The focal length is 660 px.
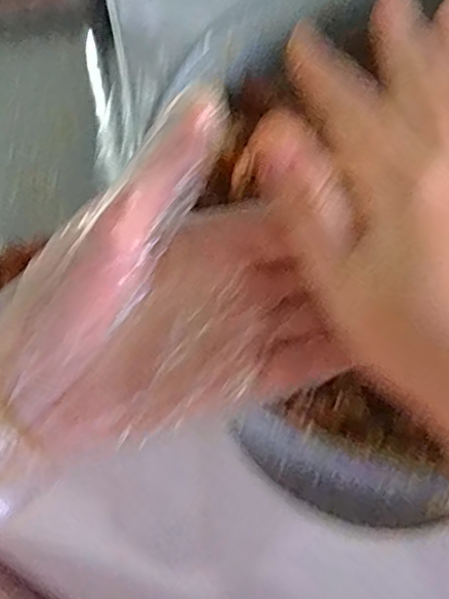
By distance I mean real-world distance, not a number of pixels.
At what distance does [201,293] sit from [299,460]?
0.099m

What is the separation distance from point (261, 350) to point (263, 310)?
1.5 cm

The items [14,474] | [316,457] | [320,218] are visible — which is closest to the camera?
[320,218]

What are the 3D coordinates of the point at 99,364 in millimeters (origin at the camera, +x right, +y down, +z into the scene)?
(-45, 22, 236)

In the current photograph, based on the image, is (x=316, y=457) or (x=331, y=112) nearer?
(x=331, y=112)

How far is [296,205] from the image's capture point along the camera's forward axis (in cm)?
22.5

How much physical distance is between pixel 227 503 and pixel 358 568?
7.1 centimetres

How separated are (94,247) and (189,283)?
39mm

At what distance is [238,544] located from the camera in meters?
0.369

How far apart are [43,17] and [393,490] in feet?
1.220

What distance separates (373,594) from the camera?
0.362 meters

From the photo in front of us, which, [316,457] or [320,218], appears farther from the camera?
[316,457]

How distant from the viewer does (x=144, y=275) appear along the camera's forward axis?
0.751 ft

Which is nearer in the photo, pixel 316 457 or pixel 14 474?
pixel 14 474

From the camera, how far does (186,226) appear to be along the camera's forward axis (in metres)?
0.246

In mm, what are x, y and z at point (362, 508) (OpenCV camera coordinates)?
(55, 83, 293)

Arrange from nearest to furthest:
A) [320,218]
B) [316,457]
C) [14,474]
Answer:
[320,218] < [14,474] < [316,457]

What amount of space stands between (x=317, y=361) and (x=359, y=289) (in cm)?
4.8

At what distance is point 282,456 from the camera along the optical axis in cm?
29.8

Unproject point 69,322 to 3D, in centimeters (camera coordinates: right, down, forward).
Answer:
(-5.4, 0.7, 22.8)

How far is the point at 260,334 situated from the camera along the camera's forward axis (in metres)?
0.252

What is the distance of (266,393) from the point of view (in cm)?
25.8

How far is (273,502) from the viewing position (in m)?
0.367
